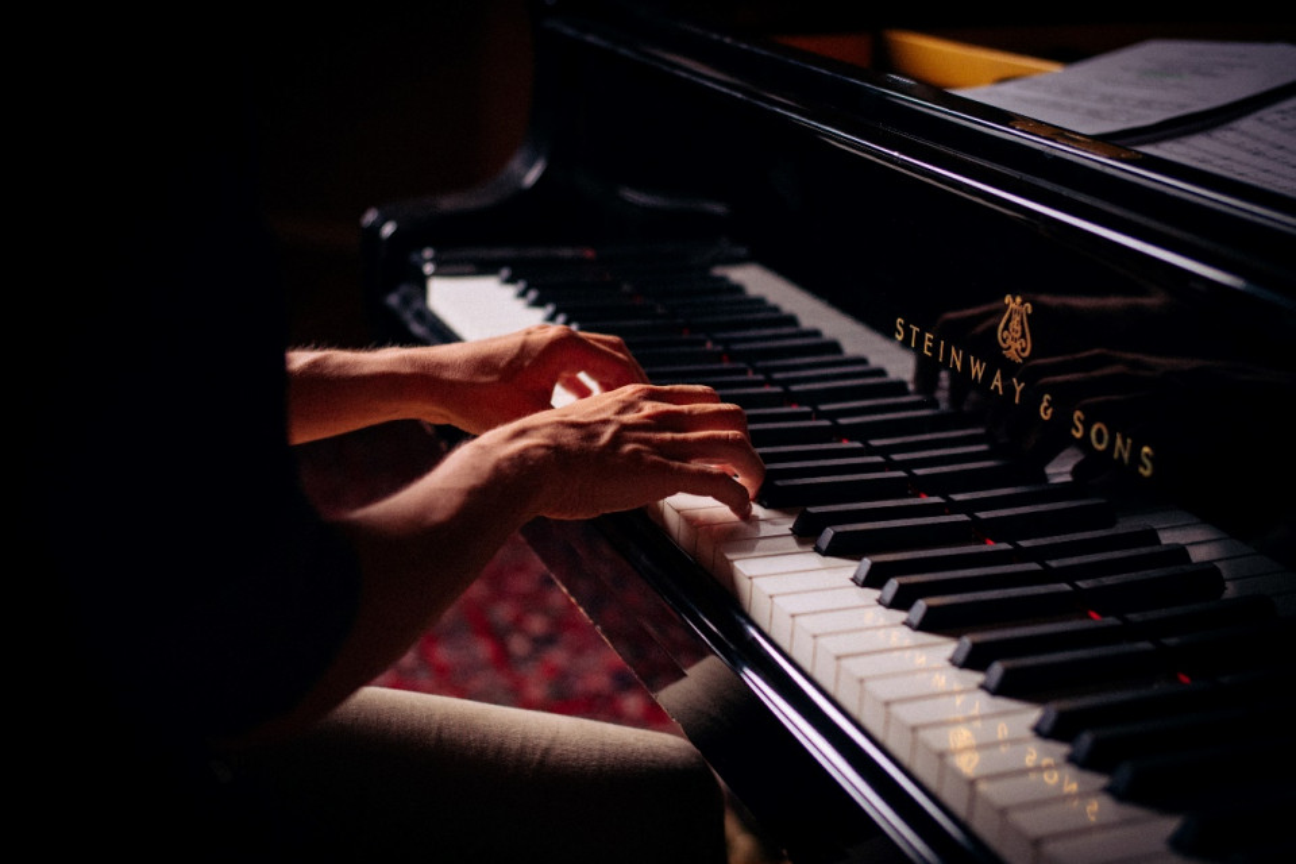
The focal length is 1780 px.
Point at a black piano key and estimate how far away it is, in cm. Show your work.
Pixel: (1156, 702)
Edges: (1037, 721), (1288, 681)
Apparent size = sqrt((1288 - 1037)**2 + (721 - 681)**2) = 254 px
True size ~ 8.7 cm
Depth = focal length * true size / apparent size = 1780 * 8.7 / 254 = 61.0 cm
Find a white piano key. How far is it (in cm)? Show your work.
Pixel: (1029, 795)
Edges: (968, 820), (1106, 775)
Apparent size = sqrt((1106 - 968)**2 + (820 - 775)**2) = 145 px
True size ~ 4.7 cm
Depth = focal length * true size / apparent size = 1780 * 4.7 / 145 = 57.7 cm
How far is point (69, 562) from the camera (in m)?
0.58
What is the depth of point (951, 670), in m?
0.63
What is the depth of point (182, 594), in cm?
59.3
